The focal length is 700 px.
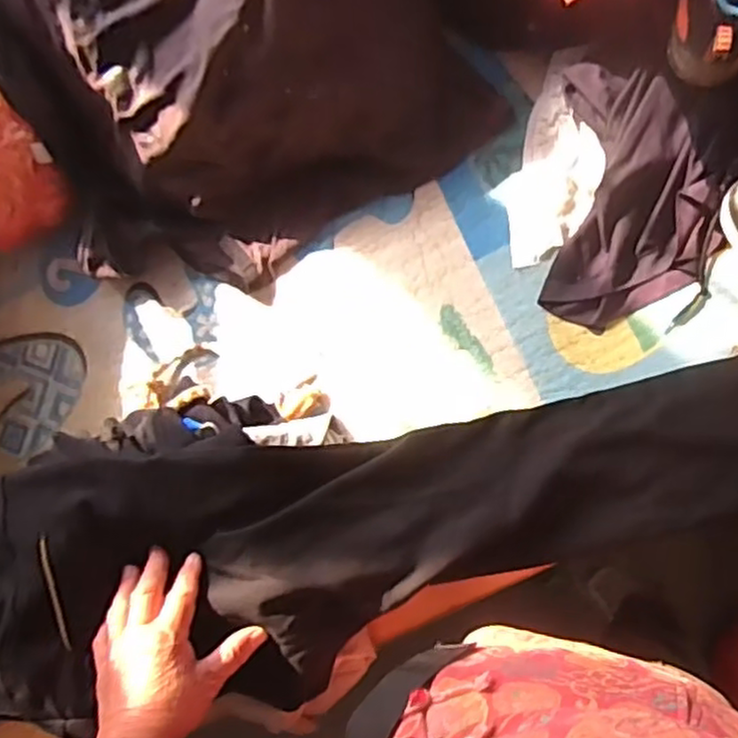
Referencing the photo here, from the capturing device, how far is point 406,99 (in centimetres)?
70.4

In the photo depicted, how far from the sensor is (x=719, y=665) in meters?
1.015

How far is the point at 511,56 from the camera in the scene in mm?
720

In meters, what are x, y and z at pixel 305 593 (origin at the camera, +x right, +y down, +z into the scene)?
(-0.047, 0.175, 0.540)

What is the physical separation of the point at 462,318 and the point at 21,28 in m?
0.472

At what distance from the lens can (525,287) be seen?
67.5 cm

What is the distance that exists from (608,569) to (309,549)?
0.804m

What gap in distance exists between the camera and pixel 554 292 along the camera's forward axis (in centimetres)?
65.6

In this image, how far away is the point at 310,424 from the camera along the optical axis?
0.693m

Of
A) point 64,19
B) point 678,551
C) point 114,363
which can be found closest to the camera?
point 64,19

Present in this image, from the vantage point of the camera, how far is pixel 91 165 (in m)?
0.795

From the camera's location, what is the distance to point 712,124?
601mm

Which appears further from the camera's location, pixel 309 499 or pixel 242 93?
pixel 242 93

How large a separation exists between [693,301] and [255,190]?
43.7 cm

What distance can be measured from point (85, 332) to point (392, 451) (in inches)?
16.61

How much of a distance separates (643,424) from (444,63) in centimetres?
40.0

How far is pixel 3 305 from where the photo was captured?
3.027 feet

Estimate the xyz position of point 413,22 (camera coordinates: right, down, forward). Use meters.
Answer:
(0.048, -0.303, 0.692)

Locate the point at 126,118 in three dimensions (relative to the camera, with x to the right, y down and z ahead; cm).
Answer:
(-21.3, -22.2, 75.5)

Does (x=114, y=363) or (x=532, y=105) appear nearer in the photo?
(x=532, y=105)

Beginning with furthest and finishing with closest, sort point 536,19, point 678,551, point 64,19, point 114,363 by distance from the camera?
1. point 678,551
2. point 114,363
3. point 64,19
4. point 536,19

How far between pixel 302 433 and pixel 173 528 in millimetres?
148
